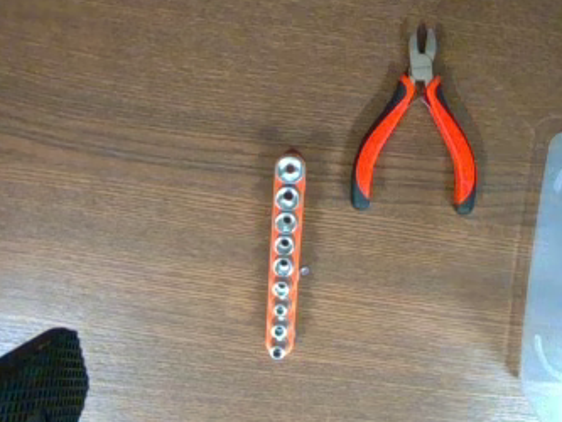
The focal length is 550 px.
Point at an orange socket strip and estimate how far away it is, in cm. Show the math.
Location: (289, 179)
Edge pixels: (278, 358), (291, 153)
Size in the image = √((291 - 278)² + (358 - 153)²) = 205 px
Real size ≈ 12.3 cm
Distance = focal length · real size / size in the image = 550 · 12.3 / 205 = 33.0 cm
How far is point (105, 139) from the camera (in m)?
0.329
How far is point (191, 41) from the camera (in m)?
0.326
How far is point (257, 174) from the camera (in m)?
0.331
